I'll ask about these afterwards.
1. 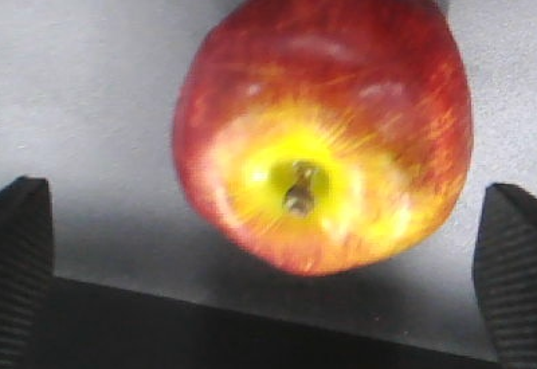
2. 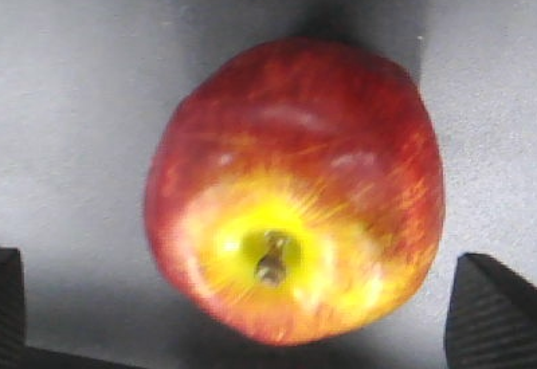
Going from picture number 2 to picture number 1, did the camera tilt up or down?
down
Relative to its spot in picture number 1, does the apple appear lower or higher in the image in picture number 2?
lower
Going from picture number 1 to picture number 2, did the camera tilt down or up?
up
